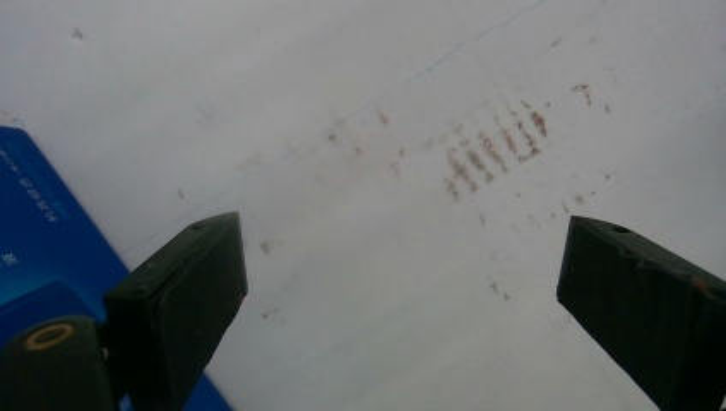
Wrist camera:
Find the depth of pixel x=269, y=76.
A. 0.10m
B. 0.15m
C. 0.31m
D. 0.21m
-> D.
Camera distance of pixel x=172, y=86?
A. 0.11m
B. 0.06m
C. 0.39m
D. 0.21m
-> D.
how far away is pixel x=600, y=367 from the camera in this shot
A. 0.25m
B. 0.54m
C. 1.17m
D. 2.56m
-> A.
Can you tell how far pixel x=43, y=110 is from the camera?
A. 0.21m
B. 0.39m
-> A.
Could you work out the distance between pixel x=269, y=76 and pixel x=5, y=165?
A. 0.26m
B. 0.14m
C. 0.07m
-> B.
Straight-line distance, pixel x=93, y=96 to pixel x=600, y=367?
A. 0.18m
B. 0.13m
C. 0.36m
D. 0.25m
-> C.
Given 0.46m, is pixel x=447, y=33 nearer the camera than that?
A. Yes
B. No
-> A.
